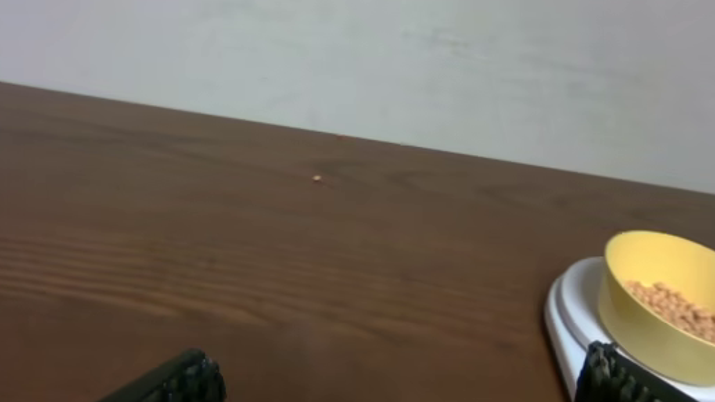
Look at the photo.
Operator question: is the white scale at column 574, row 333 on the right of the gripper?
yes
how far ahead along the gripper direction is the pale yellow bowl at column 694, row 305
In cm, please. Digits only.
20.6
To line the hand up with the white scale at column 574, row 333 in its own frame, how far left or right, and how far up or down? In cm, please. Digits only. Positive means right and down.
12.0, 13.9
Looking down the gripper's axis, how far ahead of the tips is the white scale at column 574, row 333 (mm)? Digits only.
178
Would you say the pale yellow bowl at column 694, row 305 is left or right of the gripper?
right
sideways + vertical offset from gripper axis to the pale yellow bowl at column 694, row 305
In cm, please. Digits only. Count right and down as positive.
22.2, 13.7
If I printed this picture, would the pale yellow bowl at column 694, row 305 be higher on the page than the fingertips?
yes
